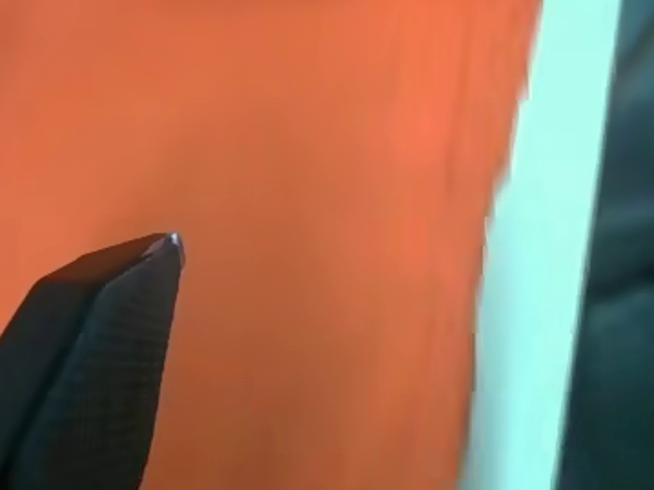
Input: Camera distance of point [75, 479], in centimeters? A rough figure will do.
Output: Estimated at 7 cm.
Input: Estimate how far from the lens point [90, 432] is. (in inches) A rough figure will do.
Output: I'd estimate 3 in.
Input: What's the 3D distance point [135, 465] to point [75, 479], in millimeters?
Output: approx 16 mm
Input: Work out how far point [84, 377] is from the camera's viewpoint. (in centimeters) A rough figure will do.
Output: Close to 7 cm.
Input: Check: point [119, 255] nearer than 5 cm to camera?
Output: no
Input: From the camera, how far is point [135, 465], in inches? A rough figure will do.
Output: It's roughly 3 in from the lens.
